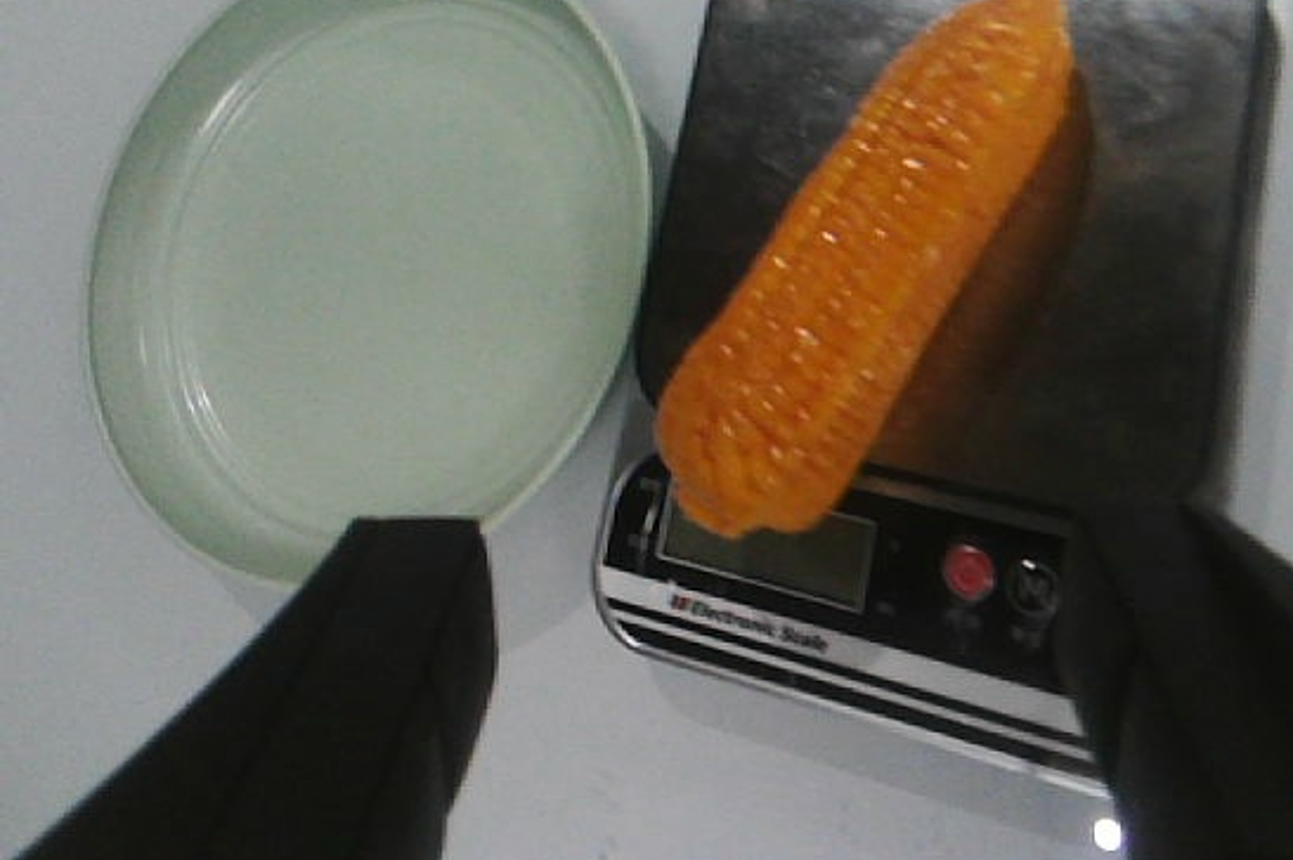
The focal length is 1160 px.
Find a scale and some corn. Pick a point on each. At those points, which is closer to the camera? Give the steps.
Scale: pixel (906, 615), depth: about 27.1 cm
Corn: pixel (781, 395), depth: about 23.6 cm
Compare the depths: 23.6 < 27.1
Closer to the camera: corn
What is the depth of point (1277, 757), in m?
0.081
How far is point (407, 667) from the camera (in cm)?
8.9
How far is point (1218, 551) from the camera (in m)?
0.100
